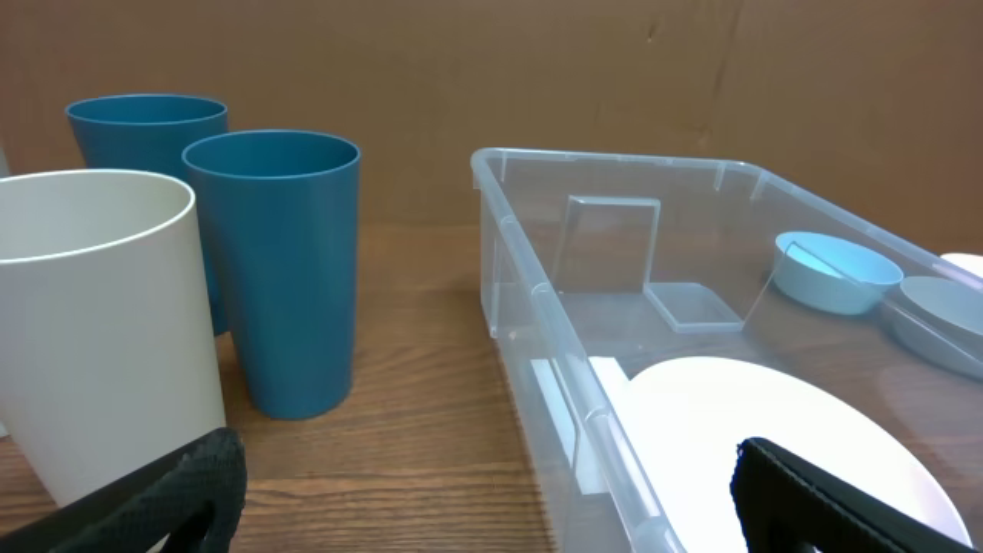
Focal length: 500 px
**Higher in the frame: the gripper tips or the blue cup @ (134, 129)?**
the blue cup @ (134, 129)

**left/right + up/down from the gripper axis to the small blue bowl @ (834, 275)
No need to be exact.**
right by 0.25 m and down by 0.09 m

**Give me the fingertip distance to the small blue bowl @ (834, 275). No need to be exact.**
around 0.38 m

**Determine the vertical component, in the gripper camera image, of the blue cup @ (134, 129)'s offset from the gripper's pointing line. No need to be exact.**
up by 0.02 m

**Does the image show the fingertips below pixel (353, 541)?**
no

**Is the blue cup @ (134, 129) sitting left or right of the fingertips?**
left

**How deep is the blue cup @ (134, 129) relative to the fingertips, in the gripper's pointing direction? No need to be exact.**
around 0.23 m

